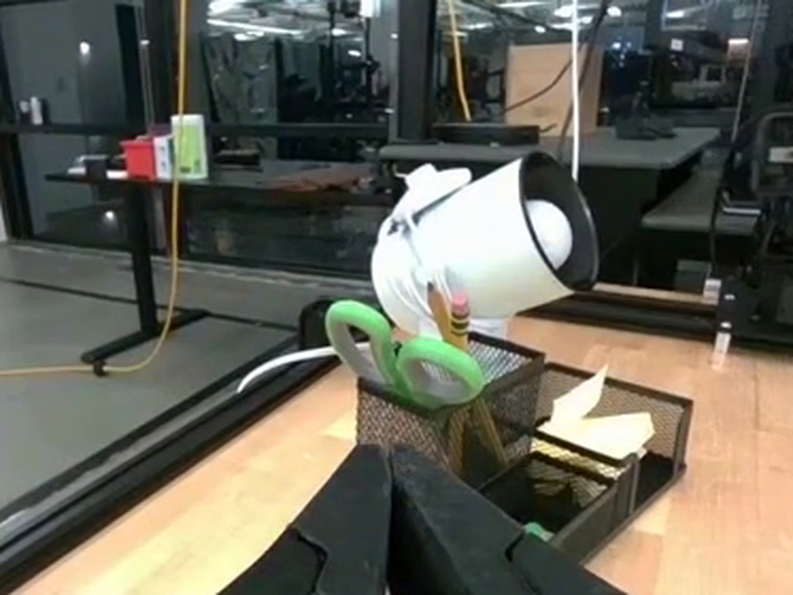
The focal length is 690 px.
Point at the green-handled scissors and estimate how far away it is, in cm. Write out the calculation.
Pixel: (426, 370)
Edge pixels: (327, 323), (476, 395)
Size in pixels = sqrt((476 - 327)**2 + (395 - 323)**2) = 165 px
True size ~ 7.2 cm
Distance = focal length * true size / size in pixels = 690 * 7.2 / 165 = 30.1 cm
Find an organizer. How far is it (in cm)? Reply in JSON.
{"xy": [396, 421], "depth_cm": 34.0}
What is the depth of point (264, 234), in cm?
386.6
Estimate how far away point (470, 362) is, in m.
0.284
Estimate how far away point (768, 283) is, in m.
0.642
